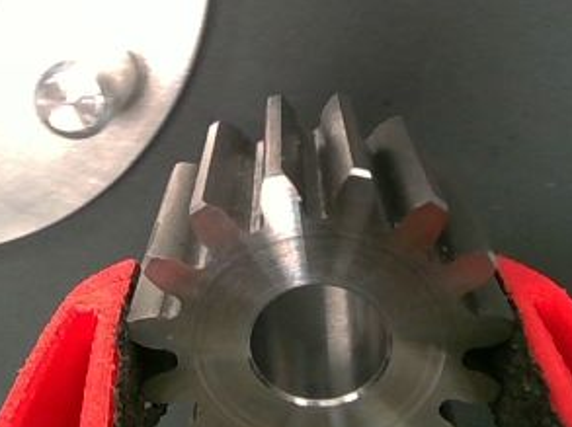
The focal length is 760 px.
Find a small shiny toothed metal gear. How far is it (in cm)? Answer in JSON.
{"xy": [309, 309], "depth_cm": 8.5}
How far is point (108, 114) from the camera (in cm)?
12.9
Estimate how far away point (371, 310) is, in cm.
8.2
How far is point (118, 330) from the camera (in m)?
0.080
